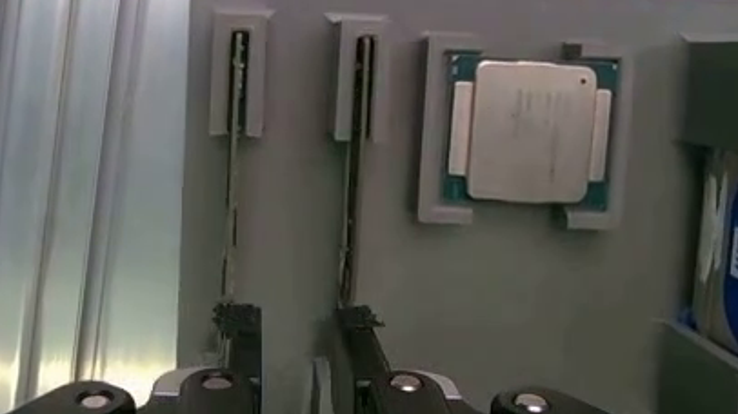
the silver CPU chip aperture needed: 1.5 inches
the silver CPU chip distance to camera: 8.5 inches
